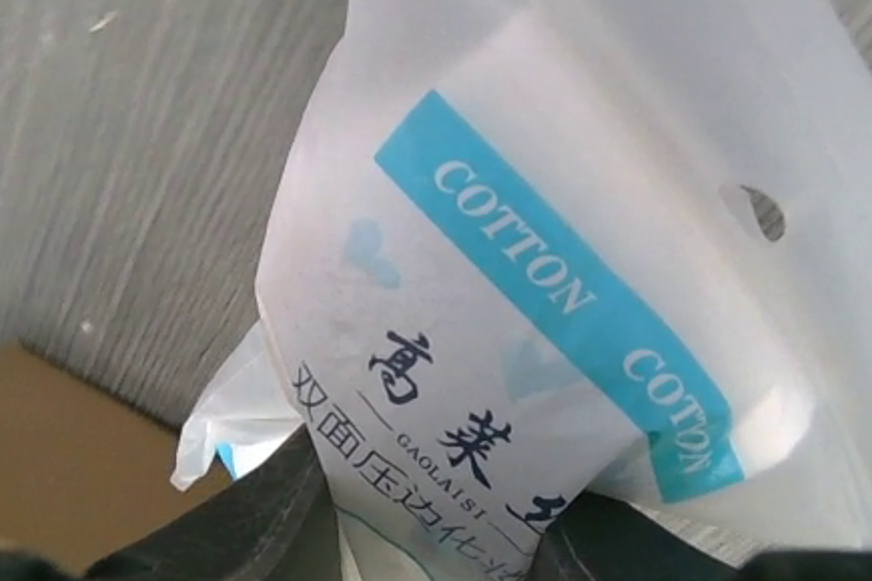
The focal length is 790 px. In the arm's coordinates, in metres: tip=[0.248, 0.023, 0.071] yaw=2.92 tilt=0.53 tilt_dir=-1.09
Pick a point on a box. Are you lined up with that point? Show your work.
Box: at (13, 455)
Going straight down, the gripper lands at: (512, 309)
Offset right in the image ≈ -0.137 m
Offset up in the image ≈ -0.051 m
Image right, in the arm's axes = (cos(yaw), sin(yaw)) = (cos(2.92), sin(2.92)) = (-0.976, 0.220)
Image up, in the arm's axes = (-sin(yaw), cos(yaw)) = (-0.220, -0.976)
Move = offset right · image right + offset up · image up = -0.137 · (-0.976, 0.220) + (-0.051) · (-0.220, -0.976) = (0.145, 0.020) m
Goal = tip + move = (0.248, 0.023) + (0.145, 0.020) = (0.393, 0.043) m
Length of the move = √(0.145² + 0.020²) = 0.146 m
Lined up (within 0.02 m)? 0.146 ≥ 0.02, so no
